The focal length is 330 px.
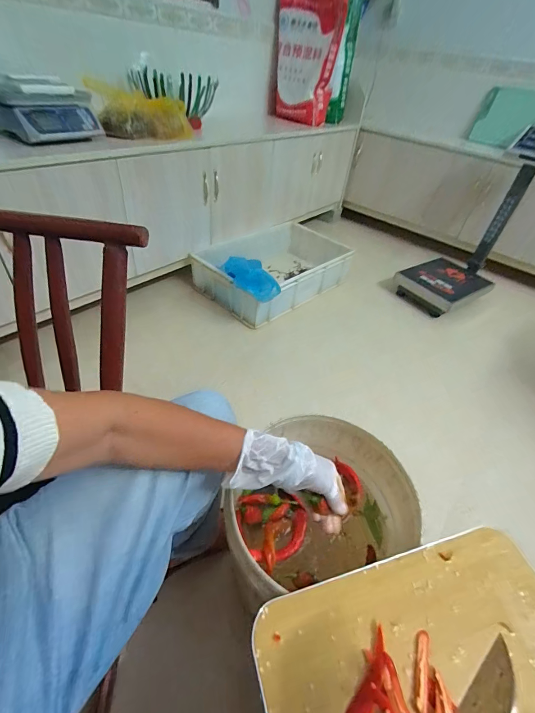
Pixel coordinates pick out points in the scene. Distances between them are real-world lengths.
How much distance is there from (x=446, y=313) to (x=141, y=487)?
5.146 ft

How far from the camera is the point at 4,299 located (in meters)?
1.009

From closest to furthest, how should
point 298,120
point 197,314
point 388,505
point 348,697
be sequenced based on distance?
1. point 348,697
2. point 388,505
3. point 197,314
4. point 298,120

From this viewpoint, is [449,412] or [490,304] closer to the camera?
[449,412]

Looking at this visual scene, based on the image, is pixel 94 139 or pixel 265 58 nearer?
pixel 94 139

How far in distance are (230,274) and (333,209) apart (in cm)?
121.2

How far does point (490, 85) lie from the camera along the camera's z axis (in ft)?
6.384

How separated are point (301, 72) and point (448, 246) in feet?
4.090

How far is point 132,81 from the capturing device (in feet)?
5.183

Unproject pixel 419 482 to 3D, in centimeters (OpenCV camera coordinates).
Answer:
(41.9, 34.9, 91.5)

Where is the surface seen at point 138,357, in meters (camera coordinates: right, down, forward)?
(-0.626, 0.005, 1.602)

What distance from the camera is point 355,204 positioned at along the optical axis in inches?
84.08

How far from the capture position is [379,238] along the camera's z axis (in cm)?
205.0

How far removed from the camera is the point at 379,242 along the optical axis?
1.991 m

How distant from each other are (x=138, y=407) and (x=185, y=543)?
410mm

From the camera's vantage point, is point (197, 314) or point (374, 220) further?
point (374, 220)

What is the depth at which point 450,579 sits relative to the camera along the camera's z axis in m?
0.445

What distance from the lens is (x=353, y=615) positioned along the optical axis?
0.403 meters

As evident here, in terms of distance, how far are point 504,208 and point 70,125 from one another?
184.3 centimetres

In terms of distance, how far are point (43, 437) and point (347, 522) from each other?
1.862 feet

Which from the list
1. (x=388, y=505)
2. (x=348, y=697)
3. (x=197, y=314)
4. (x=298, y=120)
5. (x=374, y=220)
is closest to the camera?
(x=348, y=697)

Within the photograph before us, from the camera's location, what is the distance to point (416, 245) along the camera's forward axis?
201.3 centimetres

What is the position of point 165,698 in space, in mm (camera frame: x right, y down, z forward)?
(-180, 607, 589)
